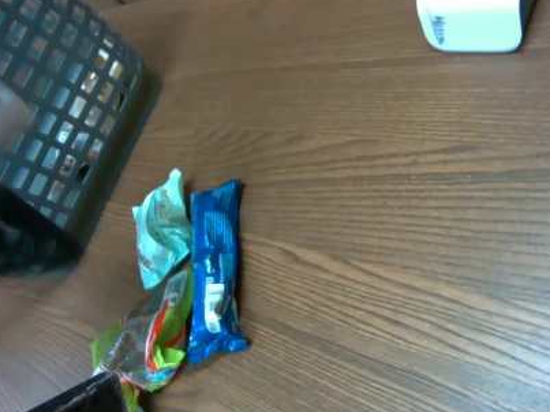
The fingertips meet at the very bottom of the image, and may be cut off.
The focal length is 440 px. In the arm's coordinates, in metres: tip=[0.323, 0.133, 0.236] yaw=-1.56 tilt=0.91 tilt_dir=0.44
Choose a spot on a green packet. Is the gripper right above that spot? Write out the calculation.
Green packet: at (138, 351)
Going straight down, the gripper lands at: (509, 406)
Offset right in the picture ~ -0.321 m
Offset up in the picture ~ 0.046 m
Picture right, in the arm's axes = (cos(yaw), sin(yaw)) = (cos(-1.56), sin(-1.56)) = (0.011, -1.000)
Picture up, in the arm's axes = (-sin(yaw), cos(yaw)) = (1.000, 0.011)
Move = offset right * picture right + offset up * picture up = -0.321 * (0.011, -1.000) + 0.046 * (1.000, 0.011) = (0.042, 0.322) m
New position = tip + move = (0.323, 0.133) + (0.042, 0.322) = (0.365, 0.455) m
Length of the move = sqrt(0.042**2 + 0.322**2) = 0.325 m
Lined up (within 0.02 m)? 0.325 >= 0.02, so no
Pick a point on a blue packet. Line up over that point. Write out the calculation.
Blue packet: at (213, 337)
Going straight down, the gripper lands at: (509, 406)
Offset right in the picture ~ -0.247 m
Offset up in the picture ~ 0.058 m
Picture right, in the arm's axes = (cos(yaw), sin(yaw)) = (cos(-1.56), sin(-1.56)) = (0.011, -1.000)
Picture up, in the arm's axes = (-sin(yaw), cos(yaw)) = (1.000, 0.011)
Move = offset right * picture right + offset up * picture up = -0.247 * (0.011, -1.000) + 0.058 * (1.000, 0.011) = (0.055, 0.248) m
New position = tip + move = (0.323, 0.133) + (0.055, 0.248) = (0.378, 0.381) m
Length of the move = sqrt(0.055**2 + 0.248**2) = 0.254 m
Lined up before the move (within 0.02 m)? 0.254 >= 0.02, so no
